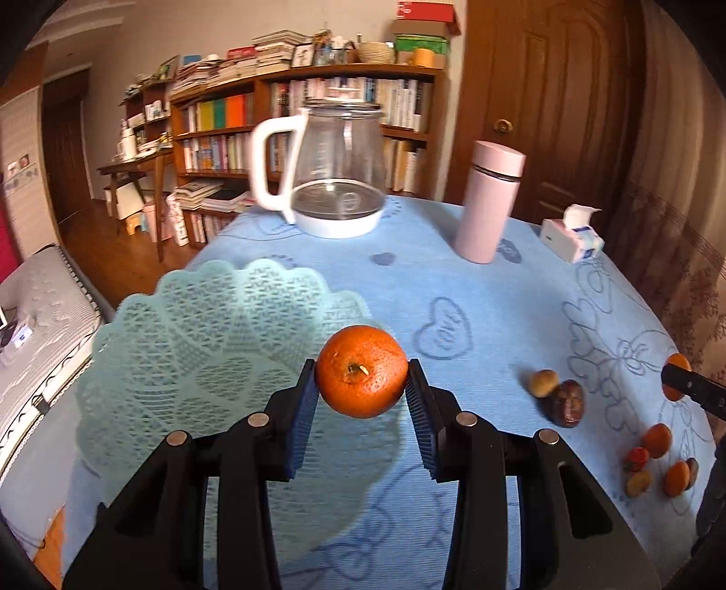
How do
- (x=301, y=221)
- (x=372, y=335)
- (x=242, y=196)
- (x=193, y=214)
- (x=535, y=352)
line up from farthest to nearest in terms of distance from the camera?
(x=193, y=214) > (x=242, y=196) > (x=301, y=221) > (x=535, y=352) > (x=372, y=335)

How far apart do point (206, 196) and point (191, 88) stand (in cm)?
73.9

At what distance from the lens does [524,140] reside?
2.875 ft

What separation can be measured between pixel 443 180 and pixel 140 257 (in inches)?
86.35

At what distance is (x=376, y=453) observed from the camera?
0.166 metres

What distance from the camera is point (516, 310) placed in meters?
0.288

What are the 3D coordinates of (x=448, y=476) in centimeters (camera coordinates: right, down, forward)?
(2.4, 4.9, 6.3)

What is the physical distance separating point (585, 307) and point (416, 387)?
361 mm

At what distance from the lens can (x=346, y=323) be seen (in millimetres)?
205

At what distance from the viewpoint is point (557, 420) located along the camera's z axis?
0.173m

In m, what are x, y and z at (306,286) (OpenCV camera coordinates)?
(-0.042, -0.009, 0.219)

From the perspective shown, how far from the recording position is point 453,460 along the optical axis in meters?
0.064

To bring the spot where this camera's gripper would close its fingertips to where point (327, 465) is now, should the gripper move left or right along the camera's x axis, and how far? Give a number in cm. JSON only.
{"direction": "left", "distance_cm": 2.1}

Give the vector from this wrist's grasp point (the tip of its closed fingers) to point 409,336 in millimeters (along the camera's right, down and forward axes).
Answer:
(45, 1, 119)

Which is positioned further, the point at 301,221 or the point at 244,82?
the point at 244,82

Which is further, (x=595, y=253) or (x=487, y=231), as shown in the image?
(x=595, y=253)

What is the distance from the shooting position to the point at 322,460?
15.8cm

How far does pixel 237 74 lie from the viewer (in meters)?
0.930

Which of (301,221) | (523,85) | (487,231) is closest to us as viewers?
(487,231)

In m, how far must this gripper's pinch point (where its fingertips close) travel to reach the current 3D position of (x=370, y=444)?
0.076

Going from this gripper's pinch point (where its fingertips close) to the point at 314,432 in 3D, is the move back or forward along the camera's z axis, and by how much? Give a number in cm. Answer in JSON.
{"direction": "forward", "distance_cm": 4.1}

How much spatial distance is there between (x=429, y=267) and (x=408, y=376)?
24.5cm

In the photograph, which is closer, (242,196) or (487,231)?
(487,231)

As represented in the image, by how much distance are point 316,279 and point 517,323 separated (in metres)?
0.220

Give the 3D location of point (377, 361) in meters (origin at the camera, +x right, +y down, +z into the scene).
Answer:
(0.006, 0.025, 0.104)

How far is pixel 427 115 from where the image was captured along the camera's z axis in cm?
86.3

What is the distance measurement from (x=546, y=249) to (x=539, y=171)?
0.794m
